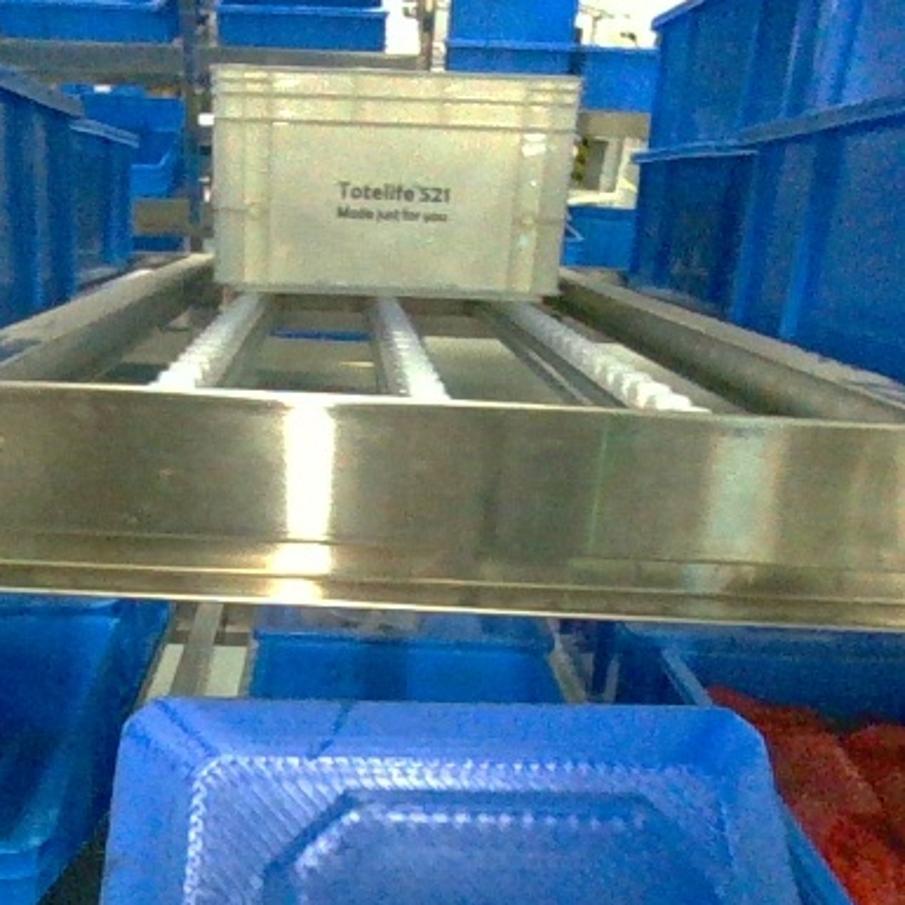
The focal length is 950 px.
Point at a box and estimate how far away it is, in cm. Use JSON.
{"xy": [363, 182], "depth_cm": 99.8}
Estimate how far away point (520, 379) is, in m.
0.96
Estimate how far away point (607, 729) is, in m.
0.07
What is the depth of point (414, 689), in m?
1.09
